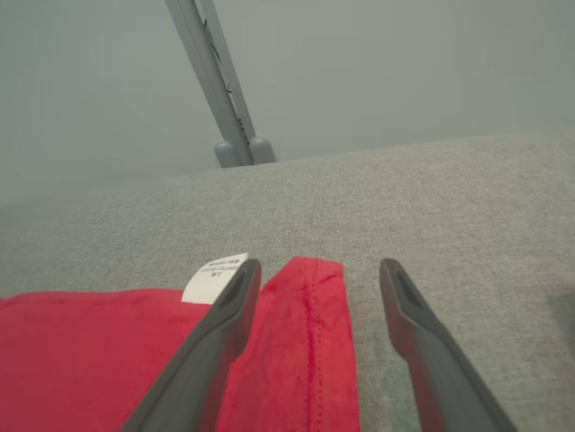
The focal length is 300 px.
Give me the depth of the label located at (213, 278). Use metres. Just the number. 0.151
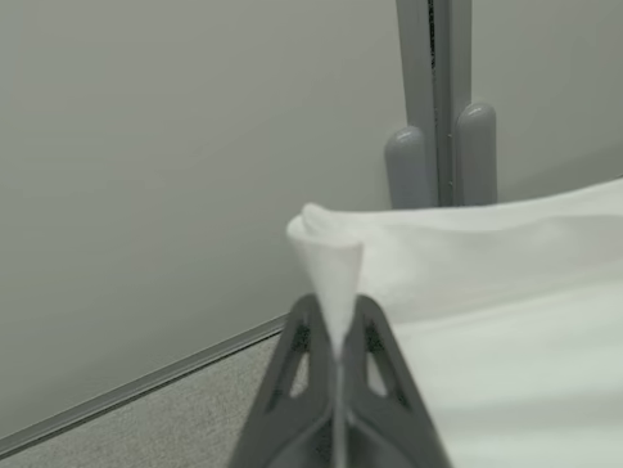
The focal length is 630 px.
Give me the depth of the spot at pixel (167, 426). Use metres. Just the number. 0.239
